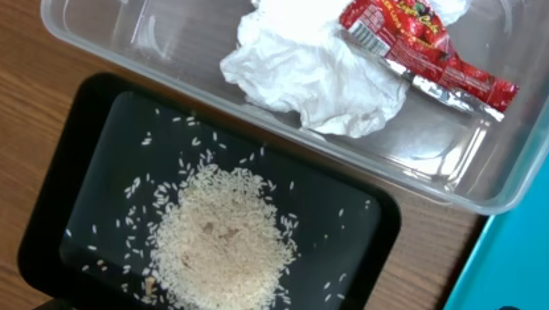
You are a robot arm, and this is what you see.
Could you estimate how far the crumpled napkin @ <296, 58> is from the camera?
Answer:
33.7cm.
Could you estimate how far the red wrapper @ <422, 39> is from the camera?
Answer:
31.2cm.
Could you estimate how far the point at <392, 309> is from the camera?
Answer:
35.0cm.
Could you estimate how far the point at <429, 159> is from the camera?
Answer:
34.1cm.
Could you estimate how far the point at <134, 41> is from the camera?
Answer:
37.2cm.
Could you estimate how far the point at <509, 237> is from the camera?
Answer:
33.3cm.
